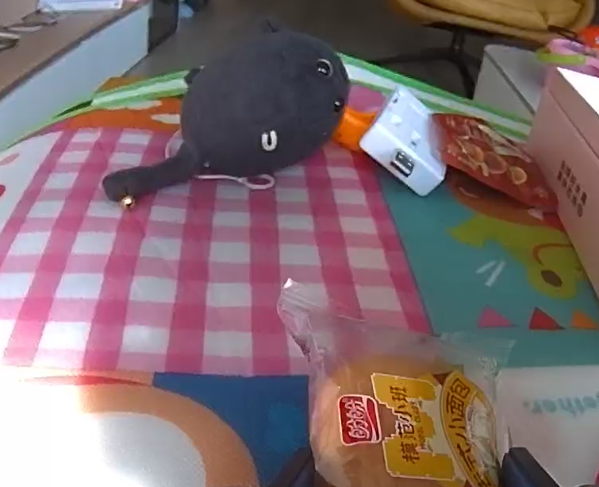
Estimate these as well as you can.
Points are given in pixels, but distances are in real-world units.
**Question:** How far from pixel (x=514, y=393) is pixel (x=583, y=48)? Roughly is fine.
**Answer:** Best guess: 95 cm.

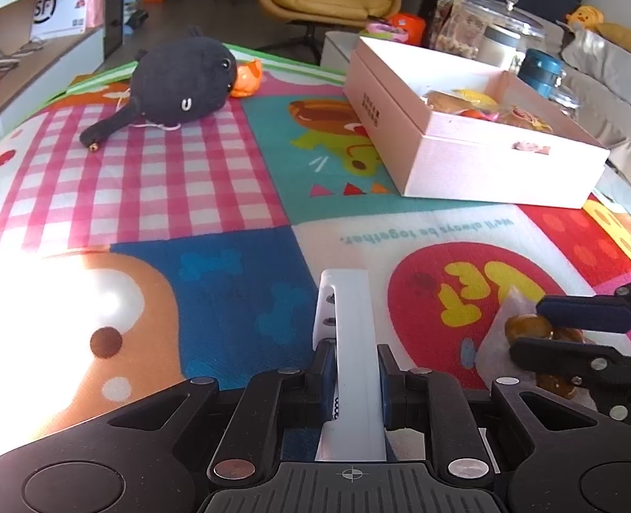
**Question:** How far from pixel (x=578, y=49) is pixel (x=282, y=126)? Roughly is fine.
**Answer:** Best guess: 239 cm.

